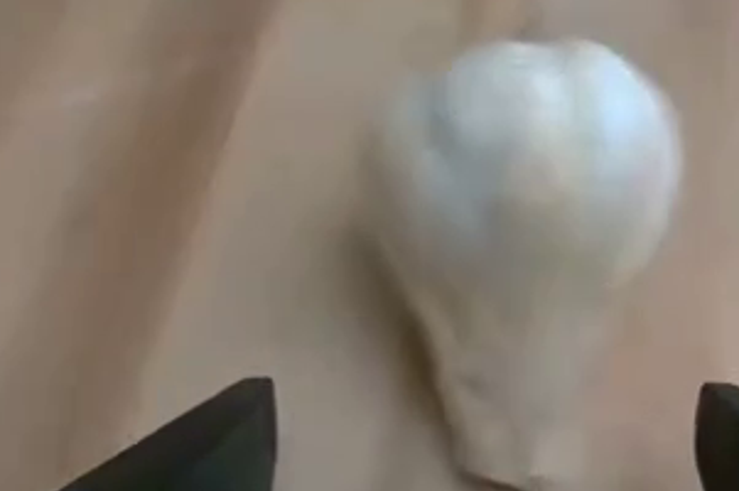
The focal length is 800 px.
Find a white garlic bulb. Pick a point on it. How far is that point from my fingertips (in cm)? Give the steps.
Where the fingertips would meet: pixel (493, 417), depth ≈ 10.9 cm
White garlic bulb: pixel (524, 153), depth ≈ 10.9 cm
Forward = object depth − fingertip depth = 10.9 − 10.9 = 0.0 cm
Right of the fingertips ≈ 0.4 cm
Down from the fingertips ≈ -3.6 cm
Straight-line distance = √(forward² + right² + down²) = √(0.0² + 0.4² + (-3.6)²) = 3.6 cm
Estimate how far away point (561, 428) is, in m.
0.124
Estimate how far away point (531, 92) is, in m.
0.111
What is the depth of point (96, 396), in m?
0.125
